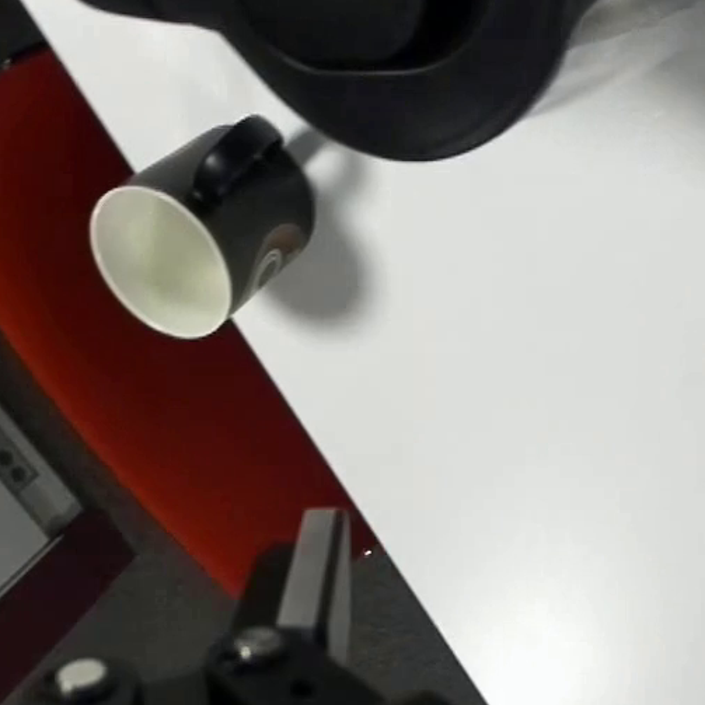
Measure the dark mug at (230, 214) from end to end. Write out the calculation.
Real size ~ 12.6 cm
Edge pixels: (113, 293), (301, 168)
Apparent size = sqrt((301 - 113)**2 + (293 - 168)**2) = 226 px
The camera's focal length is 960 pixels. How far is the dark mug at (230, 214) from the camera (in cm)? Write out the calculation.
Depth = focal length * real size / apparent size = 960 * 12.6 / 226 = 53.5 cm
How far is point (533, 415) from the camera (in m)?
0.574
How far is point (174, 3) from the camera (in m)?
0.253
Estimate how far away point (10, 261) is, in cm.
67.9
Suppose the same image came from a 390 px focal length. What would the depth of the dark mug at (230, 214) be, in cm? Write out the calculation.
Depth = focal length * real size / apparent size = 390 * 12.6 / 226 = 21.7 cm
